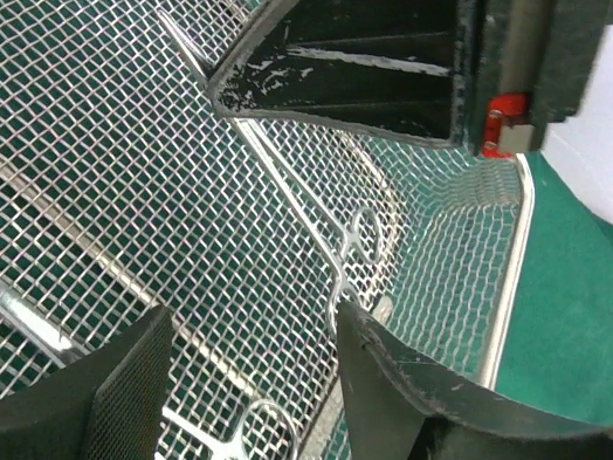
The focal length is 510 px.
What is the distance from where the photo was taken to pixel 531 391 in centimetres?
34.2

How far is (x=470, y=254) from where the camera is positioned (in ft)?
0.883

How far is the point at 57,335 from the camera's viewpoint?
6.04 inches

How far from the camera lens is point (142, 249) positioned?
184 mm

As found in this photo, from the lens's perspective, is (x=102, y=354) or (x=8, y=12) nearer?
(x=102, y=354)

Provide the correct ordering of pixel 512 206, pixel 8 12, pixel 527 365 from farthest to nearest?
pixel 527 365, pixel 512 206, pixel 8 12

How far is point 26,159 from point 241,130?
10.0 centimetres

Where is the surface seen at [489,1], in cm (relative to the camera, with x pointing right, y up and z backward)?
(3.7, 4.6, -10.8)

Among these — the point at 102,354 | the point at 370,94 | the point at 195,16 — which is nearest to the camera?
the point at 102,354

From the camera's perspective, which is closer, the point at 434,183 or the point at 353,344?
the point at 353,344

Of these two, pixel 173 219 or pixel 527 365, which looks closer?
pixel 173 219

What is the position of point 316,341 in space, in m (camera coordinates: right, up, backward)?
(0.004, -0.050, -0.228)

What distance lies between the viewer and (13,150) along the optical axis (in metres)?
0.162

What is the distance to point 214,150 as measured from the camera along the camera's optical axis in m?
0.223

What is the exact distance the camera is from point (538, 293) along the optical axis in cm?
39.0

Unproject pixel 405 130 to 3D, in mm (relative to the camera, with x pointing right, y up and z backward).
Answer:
(28, 28, -149)

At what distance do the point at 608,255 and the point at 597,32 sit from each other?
45.3 centimetres

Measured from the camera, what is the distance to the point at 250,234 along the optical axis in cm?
22.2

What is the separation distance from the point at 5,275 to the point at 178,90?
0.110 meters

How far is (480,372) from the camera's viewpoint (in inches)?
8.09

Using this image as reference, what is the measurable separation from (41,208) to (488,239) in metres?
0.207

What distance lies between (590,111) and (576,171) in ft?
0.230

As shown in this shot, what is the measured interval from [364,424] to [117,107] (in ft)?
0.497
